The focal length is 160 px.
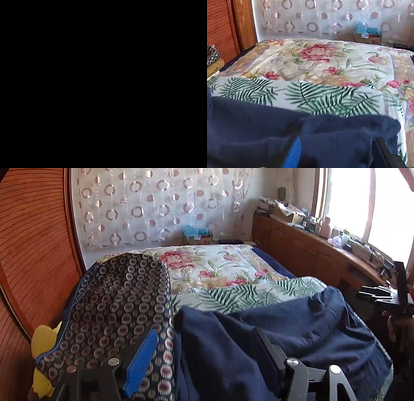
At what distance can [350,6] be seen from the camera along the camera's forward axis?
1.664 meters

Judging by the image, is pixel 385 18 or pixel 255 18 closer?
pixel 385 18

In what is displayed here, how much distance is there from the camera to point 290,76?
89.7 cm

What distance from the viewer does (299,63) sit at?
1.018m

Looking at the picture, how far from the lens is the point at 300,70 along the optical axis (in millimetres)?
945

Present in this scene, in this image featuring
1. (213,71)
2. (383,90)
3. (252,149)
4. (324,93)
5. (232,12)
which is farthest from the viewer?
(232,12)

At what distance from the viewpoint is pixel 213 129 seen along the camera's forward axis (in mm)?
205

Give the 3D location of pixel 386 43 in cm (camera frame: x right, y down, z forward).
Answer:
(84.2, -48.3, 165.2)

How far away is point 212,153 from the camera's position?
6.56 inches

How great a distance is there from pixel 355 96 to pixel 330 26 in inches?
67.49

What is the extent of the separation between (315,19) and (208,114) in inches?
72.82

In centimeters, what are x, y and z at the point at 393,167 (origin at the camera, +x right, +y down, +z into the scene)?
(4.4, 4.5, 7.1)

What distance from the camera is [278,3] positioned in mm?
1879

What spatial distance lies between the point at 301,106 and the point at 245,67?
0.871 m

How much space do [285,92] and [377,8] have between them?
1693 millimetres

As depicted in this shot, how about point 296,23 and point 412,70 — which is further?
point 296,23

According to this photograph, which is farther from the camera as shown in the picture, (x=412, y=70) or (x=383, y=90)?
(x=412, y=70)

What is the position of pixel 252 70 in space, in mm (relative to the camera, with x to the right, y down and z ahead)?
(-380, -92, 1007)

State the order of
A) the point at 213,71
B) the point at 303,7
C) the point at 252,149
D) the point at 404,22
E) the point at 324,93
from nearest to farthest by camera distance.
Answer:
the point at 252,149
the point at 324,93
the point at 213,71
the point at 404,22
the point at 303,7

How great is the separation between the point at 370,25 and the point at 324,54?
0.958 metres

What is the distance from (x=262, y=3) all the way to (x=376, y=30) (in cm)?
149.8

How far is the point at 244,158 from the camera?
0.161 metres

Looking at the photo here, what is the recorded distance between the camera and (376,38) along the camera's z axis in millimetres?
1534
